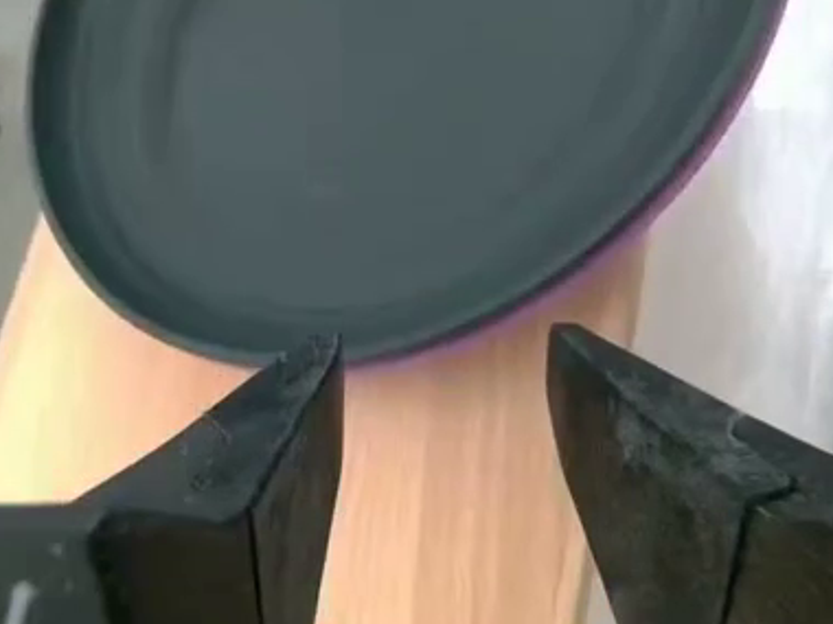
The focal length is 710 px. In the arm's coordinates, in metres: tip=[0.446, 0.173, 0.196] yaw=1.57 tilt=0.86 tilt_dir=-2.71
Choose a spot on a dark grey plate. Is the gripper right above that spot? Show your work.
Dark grey plate: pixel (400, 47)
Where the gripper would land: (539, 420)
Gap right in the picture: about -0.029 m
Gap up in the picture: about 0.105 m
Picture right, in the arm's axes = (cos(yaw), sin(yaw)) = (cos(1.57), sin(1.57)) = (0.001, 1.000)
Picture up, in the arm's axes = (-sin(yaw), cos(yaw)) = (-1.000, 0.001)
Move = gap right * picture right + gap up * picture up = -0.029 * (0.001, 1.000) + 0.105 * (-1.000, 0.001) = (-0.105, -0.029) m
Goal = tip + move = (0.446, 0.173) + (-0.105, -0.029) = (0.341, 0.144) m
Distance to move = sqrt((-0.105)^2 + (-0.029)^2) = 0.109 m
Lined up (within 0.02 m)? 0.109 >= 0.02, so no
